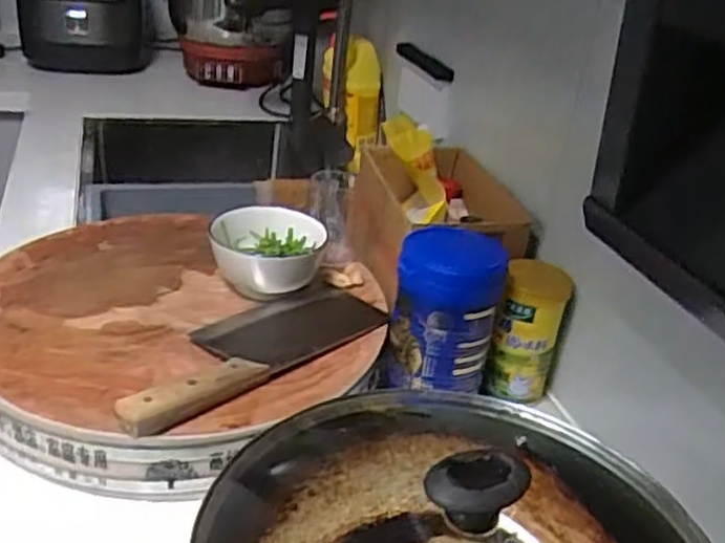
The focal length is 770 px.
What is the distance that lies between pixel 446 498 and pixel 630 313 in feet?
1.678

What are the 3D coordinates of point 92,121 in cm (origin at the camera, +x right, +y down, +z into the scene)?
(-58.6, -32.7, 168.2)

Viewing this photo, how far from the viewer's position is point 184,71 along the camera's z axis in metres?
2.005

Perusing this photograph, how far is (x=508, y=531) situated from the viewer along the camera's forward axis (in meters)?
0.545

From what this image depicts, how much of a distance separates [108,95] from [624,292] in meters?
1.736

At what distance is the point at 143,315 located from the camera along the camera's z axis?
794mm

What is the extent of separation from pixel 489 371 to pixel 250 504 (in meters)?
0.353

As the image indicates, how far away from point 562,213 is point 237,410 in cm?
41.9

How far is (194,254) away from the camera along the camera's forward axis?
36.51 inches

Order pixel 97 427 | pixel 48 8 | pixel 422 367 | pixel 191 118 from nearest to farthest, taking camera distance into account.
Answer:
pixel 97 427 → pixel 422 367 → pixel 191 118 → pixel 48 8

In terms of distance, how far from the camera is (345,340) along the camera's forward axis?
0.781 metres

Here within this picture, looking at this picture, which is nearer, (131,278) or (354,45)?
(131,278)

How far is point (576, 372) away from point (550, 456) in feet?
1.092

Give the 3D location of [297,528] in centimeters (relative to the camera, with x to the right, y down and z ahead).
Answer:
(-4.4, 17.2, 51.7)

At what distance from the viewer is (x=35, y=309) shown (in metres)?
0.789

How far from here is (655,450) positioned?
808 mm

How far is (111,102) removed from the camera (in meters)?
2.125

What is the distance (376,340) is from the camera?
2.626 ft

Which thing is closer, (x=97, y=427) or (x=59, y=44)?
(x=97, y=427)

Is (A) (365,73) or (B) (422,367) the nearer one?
(B) (422,367)

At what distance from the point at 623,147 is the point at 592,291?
256 millimetres

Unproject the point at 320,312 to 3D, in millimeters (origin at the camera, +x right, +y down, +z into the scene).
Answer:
(-45, 45, 835)

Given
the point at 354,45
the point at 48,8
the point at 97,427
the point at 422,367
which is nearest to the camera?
the point at 97,427
